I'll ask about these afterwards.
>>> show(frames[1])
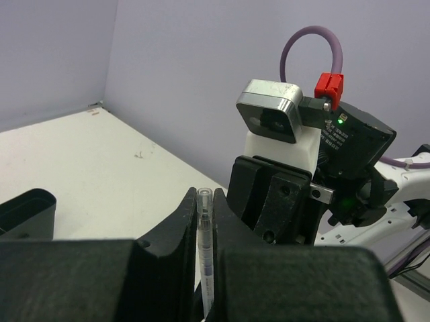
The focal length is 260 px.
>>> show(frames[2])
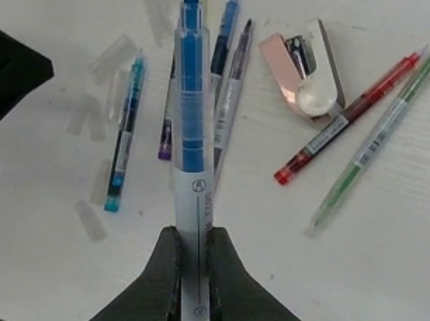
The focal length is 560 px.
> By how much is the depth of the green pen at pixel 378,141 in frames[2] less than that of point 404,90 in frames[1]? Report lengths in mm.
211 mm.
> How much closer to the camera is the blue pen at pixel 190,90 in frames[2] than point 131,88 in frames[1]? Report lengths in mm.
746 mm.
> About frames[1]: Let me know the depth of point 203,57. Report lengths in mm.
Approximately 725 mm.
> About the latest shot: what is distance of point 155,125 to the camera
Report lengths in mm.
Approximately 403 mm.
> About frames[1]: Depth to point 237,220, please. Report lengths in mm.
Approximately 98 mm.
